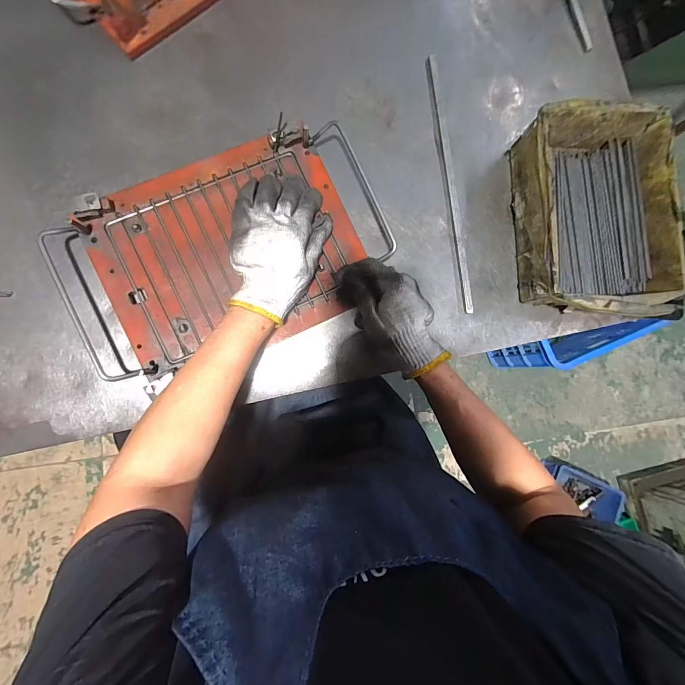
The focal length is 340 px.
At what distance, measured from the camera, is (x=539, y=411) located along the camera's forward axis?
119.6cm

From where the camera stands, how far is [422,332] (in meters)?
0.364

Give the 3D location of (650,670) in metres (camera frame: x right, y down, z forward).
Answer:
(0.151, 0.160, 0.171)

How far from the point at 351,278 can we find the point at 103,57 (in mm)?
427

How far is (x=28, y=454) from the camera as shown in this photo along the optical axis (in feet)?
3.373

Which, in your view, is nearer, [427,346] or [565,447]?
[427,346]

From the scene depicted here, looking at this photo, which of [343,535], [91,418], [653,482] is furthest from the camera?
[653,482]

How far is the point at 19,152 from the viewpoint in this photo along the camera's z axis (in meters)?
0.399

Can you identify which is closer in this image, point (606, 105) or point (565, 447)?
point (606, 105)

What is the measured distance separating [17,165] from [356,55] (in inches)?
17.61

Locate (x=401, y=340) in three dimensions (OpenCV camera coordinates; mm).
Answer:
(61, -2, 356)

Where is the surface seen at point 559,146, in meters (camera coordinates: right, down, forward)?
(0.306, -0.276, 0.486)

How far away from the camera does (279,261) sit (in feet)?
1.195

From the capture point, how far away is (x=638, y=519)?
112.3 cm

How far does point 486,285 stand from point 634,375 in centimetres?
117.1

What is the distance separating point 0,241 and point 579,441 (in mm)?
1529

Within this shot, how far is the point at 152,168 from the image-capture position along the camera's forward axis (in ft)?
1.373

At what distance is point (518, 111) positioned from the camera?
495mm

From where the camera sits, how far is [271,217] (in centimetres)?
37.7

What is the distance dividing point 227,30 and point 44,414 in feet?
1.741

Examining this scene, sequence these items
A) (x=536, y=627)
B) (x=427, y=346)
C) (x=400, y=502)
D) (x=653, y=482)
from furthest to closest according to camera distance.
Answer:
(x=653, y=482) > (x=427, y=346) > (x=400, y=502) > (x=536, y=627)

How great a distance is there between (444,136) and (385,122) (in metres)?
0.083

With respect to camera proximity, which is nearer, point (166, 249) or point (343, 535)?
point (343, 535)
